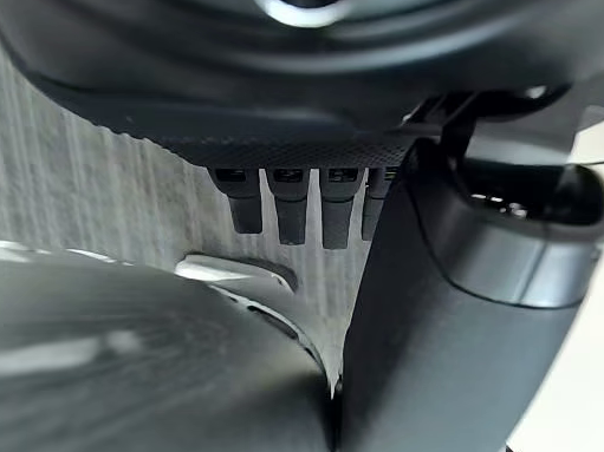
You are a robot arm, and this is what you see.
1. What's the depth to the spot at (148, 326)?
75 mm
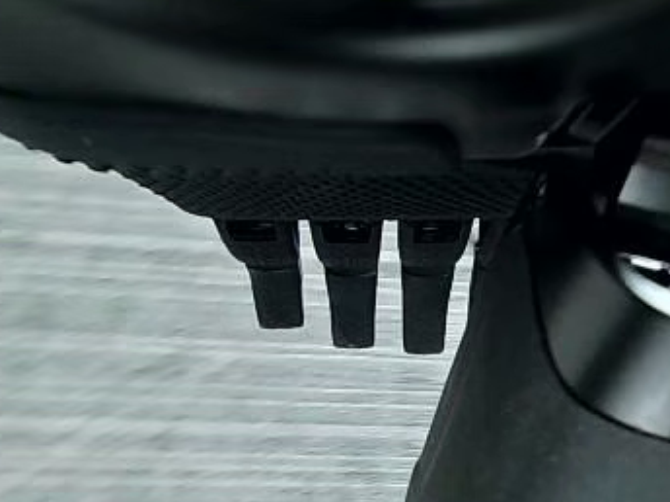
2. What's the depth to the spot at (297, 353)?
621 mm
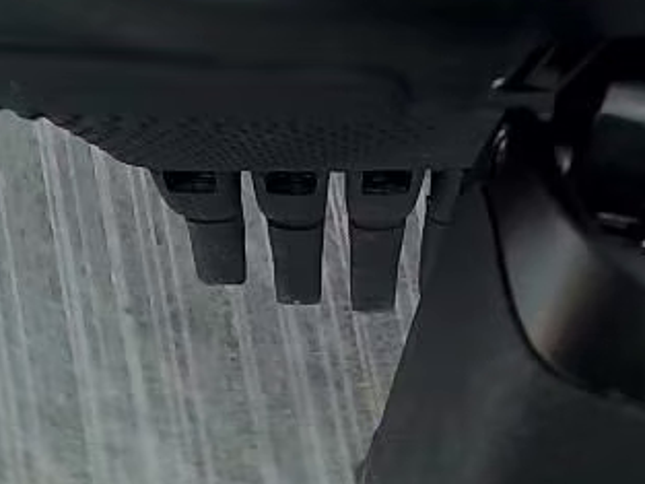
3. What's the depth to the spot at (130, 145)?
84 mm
